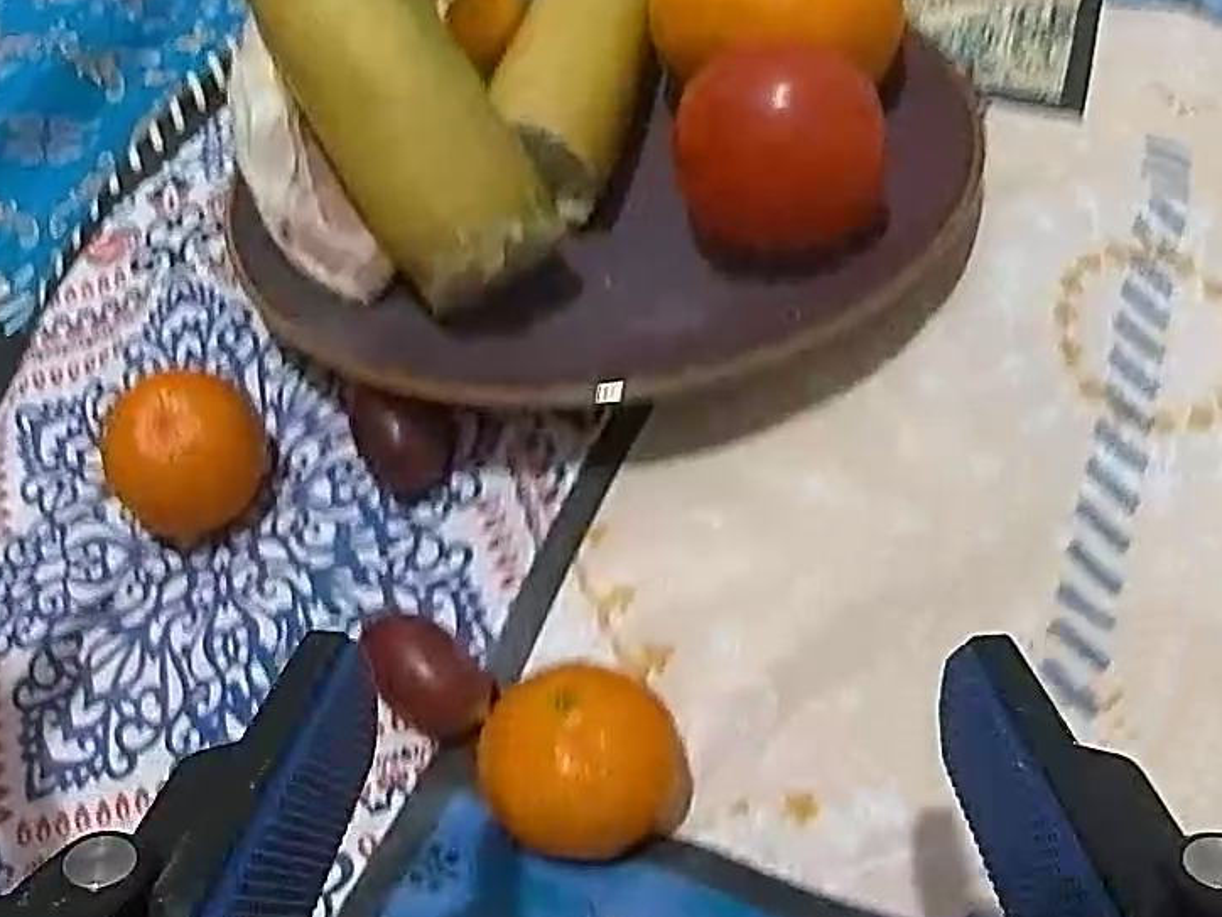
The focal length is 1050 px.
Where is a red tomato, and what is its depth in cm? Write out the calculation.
Location: (780, 147)
Edge pixels: (779, 46), (779, 264)
Span in pixels = 264 − 46 = 218 px
True span ≈ 4.7 cm
Distance from the camera = focal length × true span ÷ span in pixels = 1050 × 4.7 ÷ 218 = 22.6 cm
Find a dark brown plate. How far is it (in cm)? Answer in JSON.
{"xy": [819, 330], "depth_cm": 20.5}
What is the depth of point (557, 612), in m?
0.199
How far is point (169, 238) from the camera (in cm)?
26.4
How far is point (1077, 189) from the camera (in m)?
0.252
